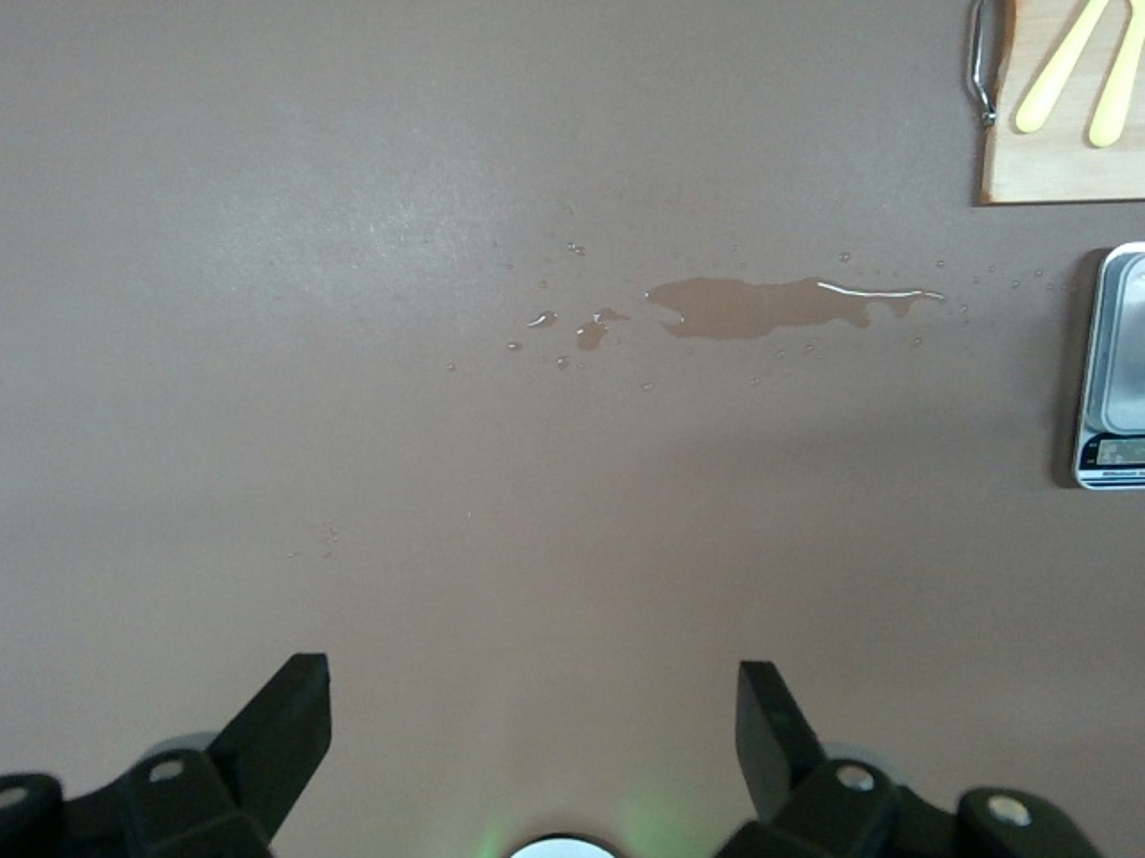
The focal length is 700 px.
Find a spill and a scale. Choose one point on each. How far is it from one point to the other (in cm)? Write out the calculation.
Spill: pixel (718, 308), depth: about 57.9 cm
Scale: pixel (1111, 420), depth: about 55.6 cm
Gap across the image: about 32.8 cm
Depth gap = 57.9 - 55.6 = 2.3 cm
Distance = sqrt(gap across the image^2 + depth gap^2) = sqrt(32.8^2 + 2.3^2) = 32.9 cm
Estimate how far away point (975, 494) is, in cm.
61.1
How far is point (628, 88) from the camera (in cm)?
54.1
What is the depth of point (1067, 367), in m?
0.583
